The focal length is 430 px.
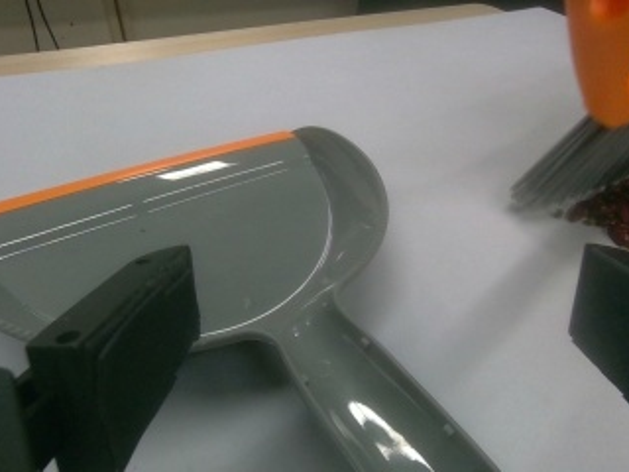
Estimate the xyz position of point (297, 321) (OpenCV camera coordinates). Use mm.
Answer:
(-5, 27, 136)

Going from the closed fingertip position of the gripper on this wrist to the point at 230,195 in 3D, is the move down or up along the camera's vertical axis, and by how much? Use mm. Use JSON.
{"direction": "up", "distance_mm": 29}

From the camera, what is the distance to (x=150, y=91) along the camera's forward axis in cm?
31.4

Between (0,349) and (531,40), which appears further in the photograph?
(531,40)

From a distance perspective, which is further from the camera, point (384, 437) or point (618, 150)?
point (618, 150)

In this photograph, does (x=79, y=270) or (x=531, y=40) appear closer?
(x=79, y=270)

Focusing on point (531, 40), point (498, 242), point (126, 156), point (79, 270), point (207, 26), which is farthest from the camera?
point (207, 26)

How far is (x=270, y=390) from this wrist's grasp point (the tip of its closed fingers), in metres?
0.073

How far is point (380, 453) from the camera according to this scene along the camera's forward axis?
0.356ft

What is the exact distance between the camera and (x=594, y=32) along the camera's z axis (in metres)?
0.157

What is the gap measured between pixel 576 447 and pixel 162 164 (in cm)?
23.2

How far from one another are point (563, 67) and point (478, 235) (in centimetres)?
31.8

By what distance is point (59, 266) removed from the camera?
0.618ft

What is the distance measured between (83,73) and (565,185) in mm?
339

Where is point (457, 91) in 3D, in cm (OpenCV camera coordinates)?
(12.3, -12.5, 36.0)

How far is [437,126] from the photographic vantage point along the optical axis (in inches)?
12.23

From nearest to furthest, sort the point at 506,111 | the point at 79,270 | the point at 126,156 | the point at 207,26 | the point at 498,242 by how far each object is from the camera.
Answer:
the point at 79,270 → the point at 498,242 → the point at 126,156 → the point at 506,111 → the point at 207,26

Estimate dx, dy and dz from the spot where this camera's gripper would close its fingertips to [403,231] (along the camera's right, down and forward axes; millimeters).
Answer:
(31, -10, 111)

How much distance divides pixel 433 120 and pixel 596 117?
0.134 metres

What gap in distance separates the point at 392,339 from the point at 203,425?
7.8 centimetres

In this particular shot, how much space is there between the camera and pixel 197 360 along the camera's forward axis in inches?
6.44

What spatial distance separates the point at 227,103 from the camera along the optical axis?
0.311 m

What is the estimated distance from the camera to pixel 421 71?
385mm

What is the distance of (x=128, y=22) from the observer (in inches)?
50.99

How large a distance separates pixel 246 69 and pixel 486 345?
0.937 ft

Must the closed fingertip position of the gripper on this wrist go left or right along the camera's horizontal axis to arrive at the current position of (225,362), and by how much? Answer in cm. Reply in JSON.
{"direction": "left", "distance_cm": 5.1}

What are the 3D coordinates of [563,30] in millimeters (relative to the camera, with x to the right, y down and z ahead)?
(318, -263, 522)
